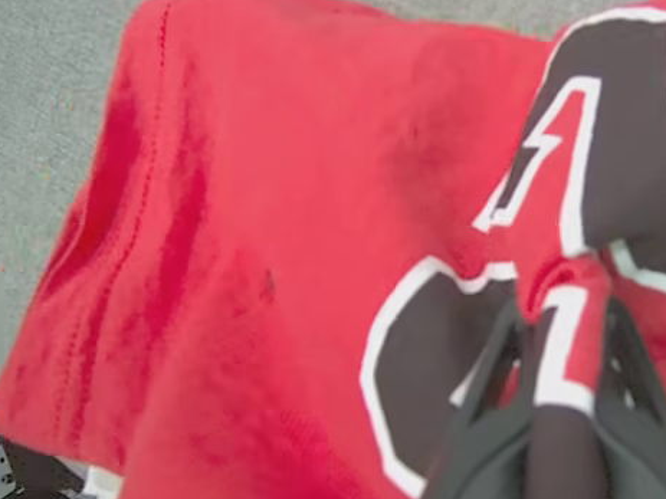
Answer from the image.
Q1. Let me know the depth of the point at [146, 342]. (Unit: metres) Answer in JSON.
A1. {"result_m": 0.222}

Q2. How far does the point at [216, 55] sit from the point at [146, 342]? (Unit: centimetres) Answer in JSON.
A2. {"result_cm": 8.3}

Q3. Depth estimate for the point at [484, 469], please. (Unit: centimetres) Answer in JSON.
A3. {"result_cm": 7.1}

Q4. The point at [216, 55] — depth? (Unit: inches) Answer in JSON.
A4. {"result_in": 8.6}

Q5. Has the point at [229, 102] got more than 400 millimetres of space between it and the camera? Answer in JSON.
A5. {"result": false}

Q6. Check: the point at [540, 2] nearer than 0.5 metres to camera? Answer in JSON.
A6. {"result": true}

